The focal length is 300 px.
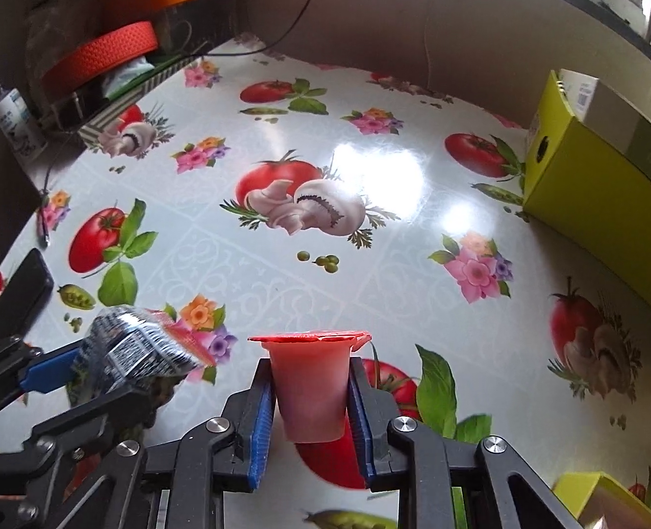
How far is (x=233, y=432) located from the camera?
0.071 m

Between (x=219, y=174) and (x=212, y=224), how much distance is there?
0.184 ft

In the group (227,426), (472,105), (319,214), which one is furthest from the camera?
(472,105)

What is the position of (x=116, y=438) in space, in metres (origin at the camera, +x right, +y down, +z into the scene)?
(-0.084, 0.068, 0.084)

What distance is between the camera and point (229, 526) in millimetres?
100

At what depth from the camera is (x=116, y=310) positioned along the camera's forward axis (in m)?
0.110

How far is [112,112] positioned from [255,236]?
31.7 centimetres

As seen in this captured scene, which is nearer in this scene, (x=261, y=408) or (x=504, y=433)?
(x=261, y=408)

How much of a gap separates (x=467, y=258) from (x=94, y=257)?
0.909 feet

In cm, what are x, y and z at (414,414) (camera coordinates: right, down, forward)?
(4.5, 7.3, 13.3)

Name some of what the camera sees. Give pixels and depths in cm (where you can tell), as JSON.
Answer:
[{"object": "small open yellow box", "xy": [604, 524]}, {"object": "table", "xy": [310, 269], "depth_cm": 17.9}, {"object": "red jelly cup", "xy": [312, 387], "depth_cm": 9.8}]

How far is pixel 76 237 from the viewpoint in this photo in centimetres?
20.4

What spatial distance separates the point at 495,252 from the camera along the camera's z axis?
185 millimetres

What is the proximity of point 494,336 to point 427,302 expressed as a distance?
0.047 m

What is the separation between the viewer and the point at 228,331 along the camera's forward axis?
6.22 inches

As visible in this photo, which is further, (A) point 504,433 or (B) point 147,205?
(B) point 147,205

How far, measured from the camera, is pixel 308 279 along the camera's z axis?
6.90 inches

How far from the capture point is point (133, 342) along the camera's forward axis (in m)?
0.100
